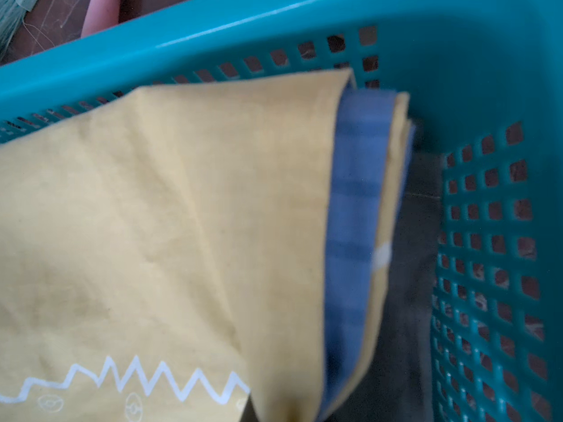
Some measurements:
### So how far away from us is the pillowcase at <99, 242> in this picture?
About 0.128 metres.

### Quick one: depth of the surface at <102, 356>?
About 0.139 metres.

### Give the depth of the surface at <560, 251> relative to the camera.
About 0.069 metres.

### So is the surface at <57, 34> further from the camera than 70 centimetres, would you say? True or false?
False.

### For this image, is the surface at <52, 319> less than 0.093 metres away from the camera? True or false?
False.

